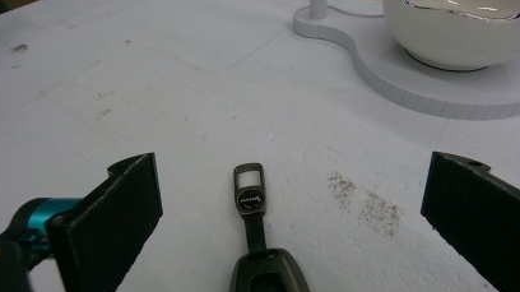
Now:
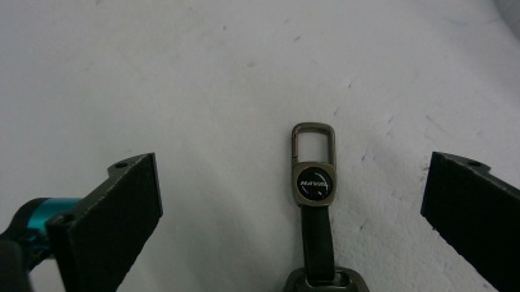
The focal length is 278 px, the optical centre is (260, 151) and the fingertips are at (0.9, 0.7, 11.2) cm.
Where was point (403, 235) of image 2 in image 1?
[322, 225]
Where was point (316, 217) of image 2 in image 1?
[254, 220]
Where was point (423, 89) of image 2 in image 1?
[323, 131]
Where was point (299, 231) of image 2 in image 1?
[244, 234]
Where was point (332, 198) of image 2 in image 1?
[263, 206]
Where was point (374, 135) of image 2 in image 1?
[292, 165]
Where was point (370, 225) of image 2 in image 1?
[297, 223]
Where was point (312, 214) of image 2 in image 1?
[251, 219]
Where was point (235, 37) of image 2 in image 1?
[192, 124]
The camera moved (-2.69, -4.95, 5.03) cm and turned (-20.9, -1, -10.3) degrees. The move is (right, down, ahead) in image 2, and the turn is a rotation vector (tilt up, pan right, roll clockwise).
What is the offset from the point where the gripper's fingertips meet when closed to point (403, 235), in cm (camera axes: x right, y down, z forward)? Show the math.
Same point in image 1: (322, 225)
Lens distortion: small
With the camera's turn undone = (322, 225) rotated by (20.9, 1, 10.3) degrees = (320, 132)
Shift in y = 132 - 235 = -103 px
Pixels from centre = 132 - 151 = -19 px
Depth = (focal length * move down - pixels from centre * move ahead) / shift = (278 * (-4.95) - (-19) * 5.03) / (-103) = (-1376.1 - (-95.57)) / (-103) = -1280.53 / (-103) = 12.4 cm
Right of the camera = (x - centre x) * depth / focal length = (403 - 260) * 12.4 / 278 = 6.4 cm
Down from the camera = (y - centre y) * depth / focal length = (235 - 151) * 12.4 / 278 = 3.7 cm
Offset = (right, down, depth) - fingertips = (6.4, 3.7, 12.4) - (0.9, 0.7, 11.2) = (5.5, 3.0, 1.2) cm
If I closed now, would that point be between the fingertips? no
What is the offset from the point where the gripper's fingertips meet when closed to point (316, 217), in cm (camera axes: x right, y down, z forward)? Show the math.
Same point in image 1: (254, 220)
Lens distortion: small
With the camera's turn undone = (254, 220) rotated by (20.9, 1, 10.3) degrees = (256, 116)
Shift in y = 116 - 217 = -101 px
Pixels from centre = 116 - 151 = -35 px
Depth = (focal length * move down - pixels from centre * move ahead) / shift = (278 * (-4.95) - (-35) * 5.03) / (-101) = (-1376.1 - (-176.05)) / (-101) = -1200.05 / (-101) = 11.9 cm
Right of the camera = (x - centre x) * depth / focal length = (316 - 260) * 11.9 / 278 = 2.4 cm
Down from the camera = (y - centre y) * depth / focal length = (217 - 151) * 11.9 / 278 = 2.8 cm
Offset = (right, down, depth) - fingertips = (2.4, 2.8, 11.9) - (0.9, 0.7, 11.2) = (1.5, 2.1, 0.7) cm
If I closed now, would that point be between the fingertips? no
